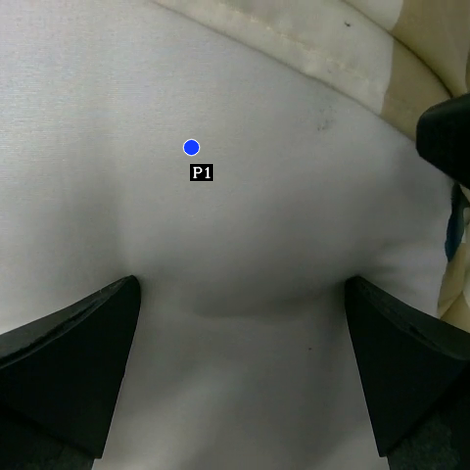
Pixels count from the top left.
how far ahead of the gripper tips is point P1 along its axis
2.2 cm
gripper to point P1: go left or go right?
left
